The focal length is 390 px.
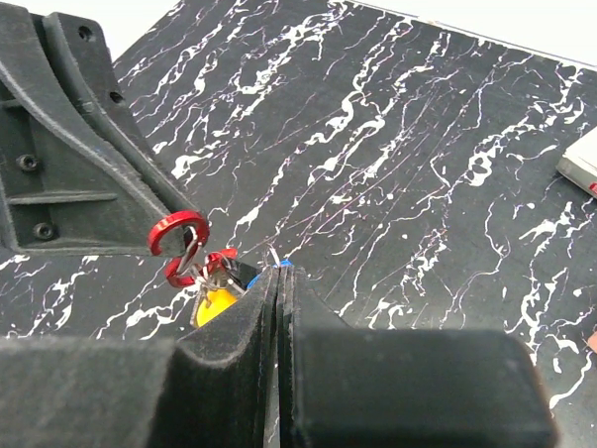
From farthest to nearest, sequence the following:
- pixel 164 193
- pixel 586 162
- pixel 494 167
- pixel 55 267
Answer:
pixel 55 267 > pixel 494 167 > pixel 586 162 > pixel 164 193

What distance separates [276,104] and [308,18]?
0.552 ft

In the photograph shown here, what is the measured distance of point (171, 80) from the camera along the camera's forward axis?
0.572 meters

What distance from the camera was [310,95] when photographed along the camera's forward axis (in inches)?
19.80

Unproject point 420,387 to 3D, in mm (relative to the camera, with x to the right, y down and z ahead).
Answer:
(10, 13, 31)

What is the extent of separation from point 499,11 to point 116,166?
514mm

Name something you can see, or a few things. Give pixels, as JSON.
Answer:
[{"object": "keys", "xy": [214, 306]}]

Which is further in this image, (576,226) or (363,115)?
(363,115)

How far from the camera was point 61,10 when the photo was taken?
55.3 centimetres

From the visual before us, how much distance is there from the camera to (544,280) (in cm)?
34.3

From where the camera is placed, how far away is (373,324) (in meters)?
0.356

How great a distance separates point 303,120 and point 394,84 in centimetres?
12.1

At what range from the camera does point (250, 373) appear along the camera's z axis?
7.4 cm

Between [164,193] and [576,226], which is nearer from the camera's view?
[164,193]

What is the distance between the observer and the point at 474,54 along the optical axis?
1.573 ft

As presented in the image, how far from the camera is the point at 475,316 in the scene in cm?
34.1

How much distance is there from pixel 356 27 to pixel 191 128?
0.884 ft

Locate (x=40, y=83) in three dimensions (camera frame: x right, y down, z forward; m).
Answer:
(-0.101, -0.055, 0.152)
